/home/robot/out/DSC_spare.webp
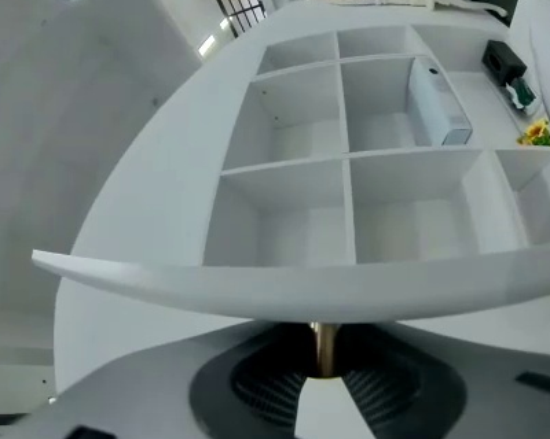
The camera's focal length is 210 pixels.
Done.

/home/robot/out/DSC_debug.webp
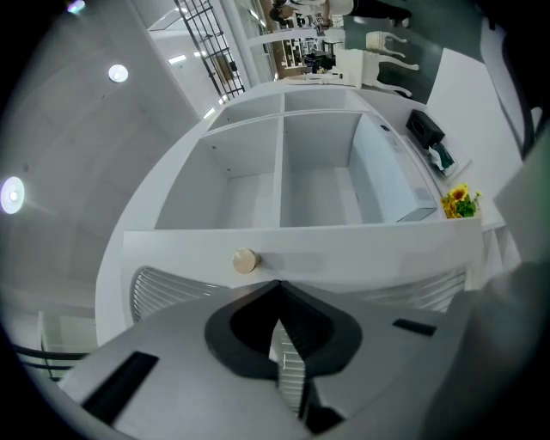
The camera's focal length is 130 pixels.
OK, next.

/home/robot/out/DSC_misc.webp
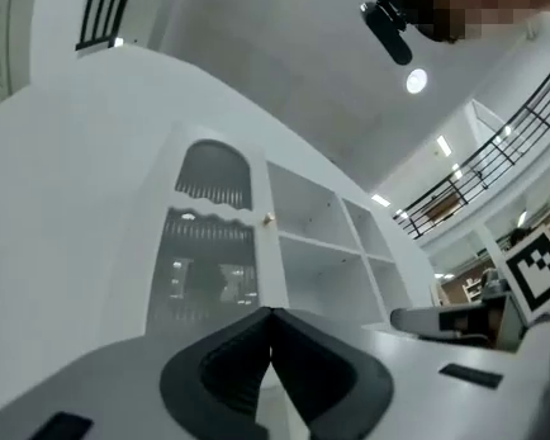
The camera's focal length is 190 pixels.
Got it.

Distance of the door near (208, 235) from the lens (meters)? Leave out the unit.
0.356
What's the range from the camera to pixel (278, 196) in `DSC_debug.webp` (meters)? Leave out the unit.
0.218
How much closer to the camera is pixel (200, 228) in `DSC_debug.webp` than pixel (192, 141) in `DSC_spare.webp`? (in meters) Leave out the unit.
0.653
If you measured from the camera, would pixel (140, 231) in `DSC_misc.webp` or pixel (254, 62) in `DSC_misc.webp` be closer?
pixel (140, 231) in `DSC_misc.webp`
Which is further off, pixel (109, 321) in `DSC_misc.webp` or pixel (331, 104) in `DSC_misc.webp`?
pixel (331, 104) in `DSC_misc.webp`
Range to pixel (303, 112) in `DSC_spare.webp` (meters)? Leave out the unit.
0.771
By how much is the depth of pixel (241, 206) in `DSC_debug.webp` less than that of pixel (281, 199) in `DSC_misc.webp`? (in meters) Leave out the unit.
0.322
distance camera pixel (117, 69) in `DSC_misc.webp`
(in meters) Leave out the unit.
0.917
